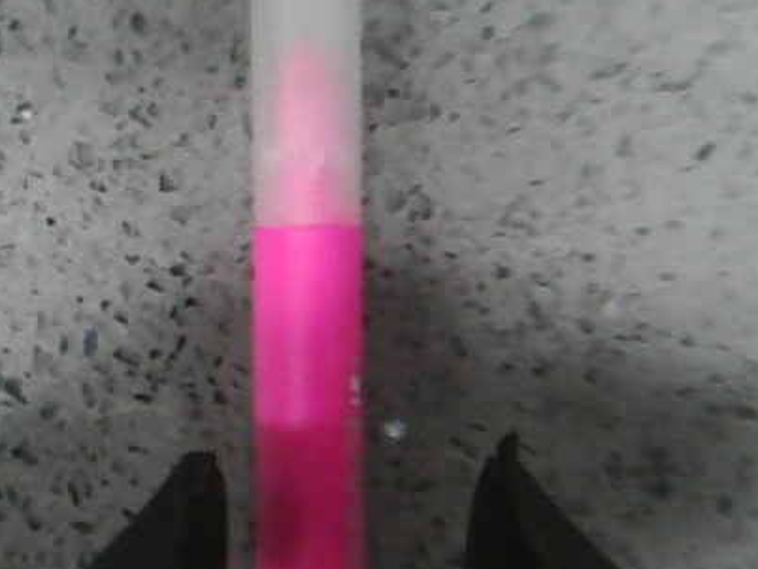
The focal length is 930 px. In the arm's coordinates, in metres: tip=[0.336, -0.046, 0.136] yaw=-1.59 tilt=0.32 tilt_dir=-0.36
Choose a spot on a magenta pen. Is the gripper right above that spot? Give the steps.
Magenta pen: pixel (308, 411)
Spot straight below the gripper: (351, 518)
Error right in the image ≈ -0.006 m
Error up in the image ≈ 0.014 m
Image right, in the arm's axes = (cos(yaw), sin(yaw)) = (cos(-1.59), sin(-1.59)) = (-0.019, -1.000)
Image up, in the arm's axes = (-sin(yaw), cos(yaw)) = (1.000, -0.019)
Move = error right × image right + error up × image up = -0.006 × (-0.019, -1.000) + 0.014 × (1.000, -0.019) = (0.014, 0.006) m
Goal = tip + move = (0.336, -0.046) + (0.014, 0.006) = (0.350, -0.040) m
Distance to move = √(0.014² + 0.006²) = 0.015 m
Lined up (within 0.02 m)? 0.015 < 0.02, so yes
